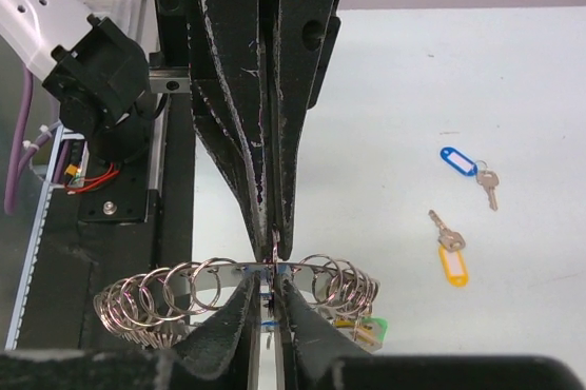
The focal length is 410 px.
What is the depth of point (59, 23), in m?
0.34
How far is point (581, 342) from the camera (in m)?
0.39
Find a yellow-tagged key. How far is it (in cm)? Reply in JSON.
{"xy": [451, 260], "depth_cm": 42.8}
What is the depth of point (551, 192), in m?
0.47
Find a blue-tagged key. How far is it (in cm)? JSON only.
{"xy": [466, 166], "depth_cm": 48.4}
